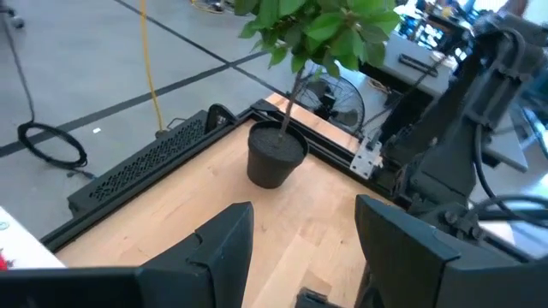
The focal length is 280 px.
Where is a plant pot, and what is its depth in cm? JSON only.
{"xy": [276, 154], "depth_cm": 50.4}
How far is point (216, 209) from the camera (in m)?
0.490
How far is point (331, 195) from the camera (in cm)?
60.8
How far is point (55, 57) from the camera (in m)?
1.960
